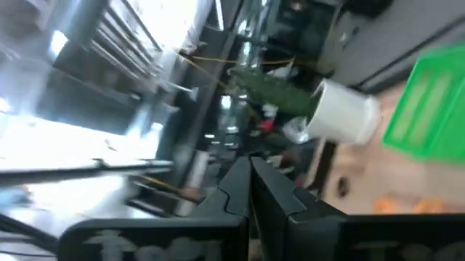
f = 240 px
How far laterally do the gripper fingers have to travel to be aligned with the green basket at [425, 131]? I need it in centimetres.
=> right by 29.5
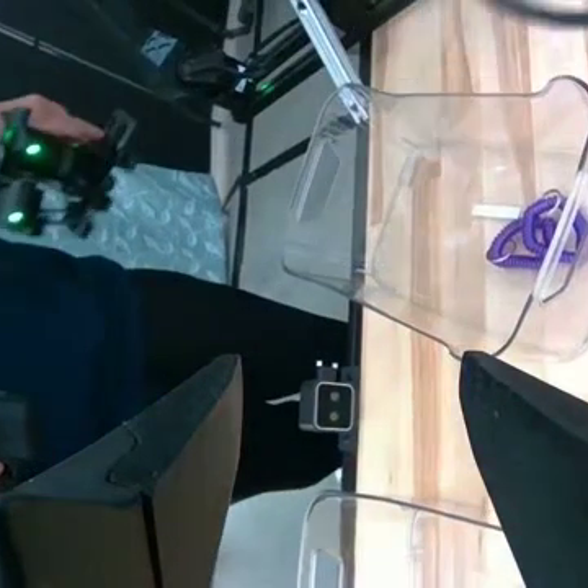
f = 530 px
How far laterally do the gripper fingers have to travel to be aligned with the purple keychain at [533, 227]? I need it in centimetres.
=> right by 15.2
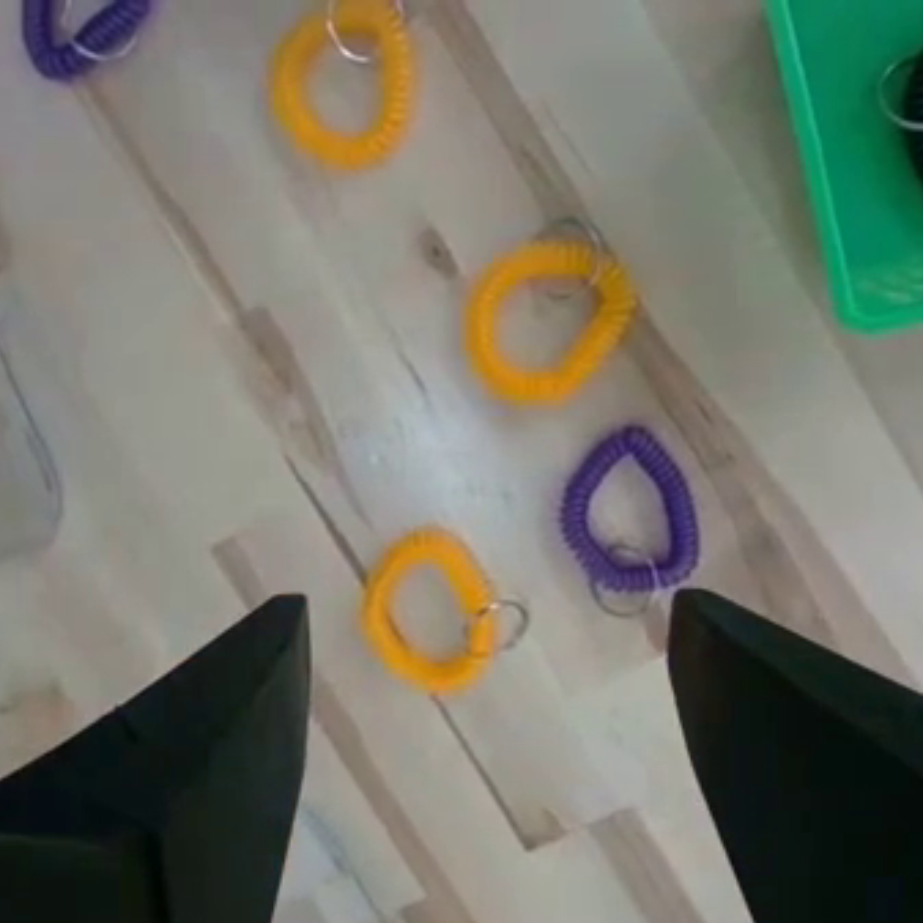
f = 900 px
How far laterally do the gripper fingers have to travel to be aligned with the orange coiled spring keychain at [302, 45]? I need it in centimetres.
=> left by 5.1
